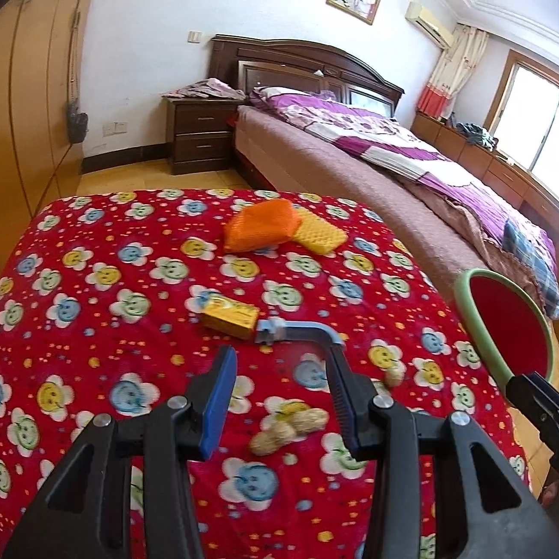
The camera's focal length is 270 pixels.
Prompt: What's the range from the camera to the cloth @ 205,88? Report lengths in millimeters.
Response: 1268 millimetres

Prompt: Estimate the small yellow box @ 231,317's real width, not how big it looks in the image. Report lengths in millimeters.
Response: 29 millimetres

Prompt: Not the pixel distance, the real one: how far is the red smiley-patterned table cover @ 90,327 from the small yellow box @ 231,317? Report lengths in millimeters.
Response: 129 millimetres

